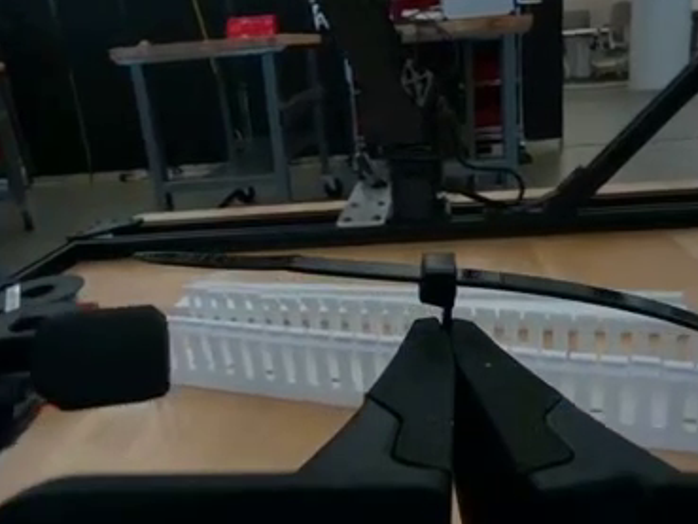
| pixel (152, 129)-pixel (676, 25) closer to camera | Pixel (152, 129) |
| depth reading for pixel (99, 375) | 0.18 m |
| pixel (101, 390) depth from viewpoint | 0.18 m |
